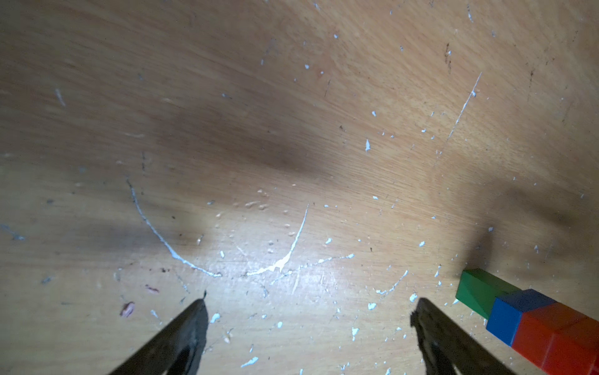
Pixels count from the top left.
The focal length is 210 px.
<question>Project the fingertip-to-blue brick near 512,303 vector onto the approach axis: how long is it (cm)?</question>
<answer>5.8</answer>
<question>In the photo, does the blue brick near 512,303 appear to the left of the hand?</question>
<answer>No</answer>
